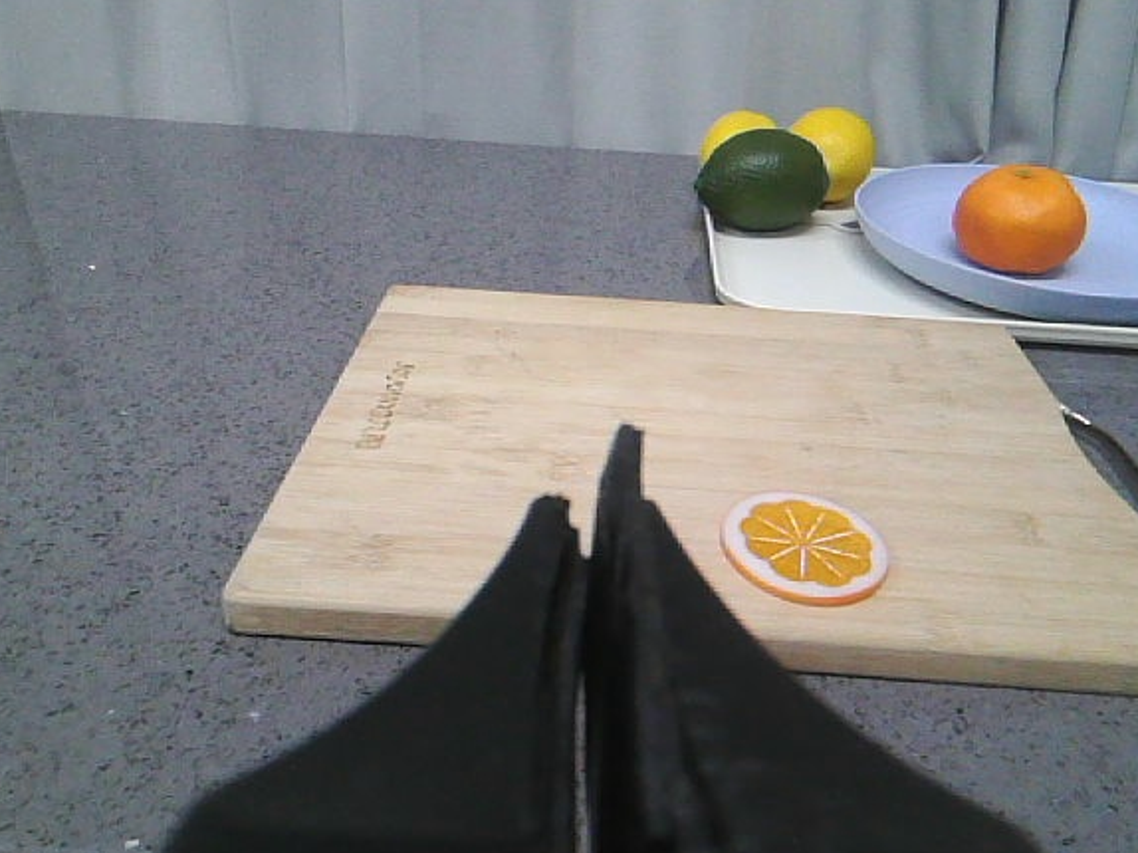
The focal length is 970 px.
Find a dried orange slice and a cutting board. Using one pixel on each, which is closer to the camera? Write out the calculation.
Dried orange slice: pixel (794, 544), depth ≈ 34.7 cm
Cutting board: pixel (476, 401), depth ≈ 42.5 cm
Compare the depths: 34.7 < 42.5
Closer: dried orange slice
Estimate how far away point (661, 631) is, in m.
0.085
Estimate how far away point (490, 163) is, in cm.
77.1
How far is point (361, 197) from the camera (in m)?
0.688
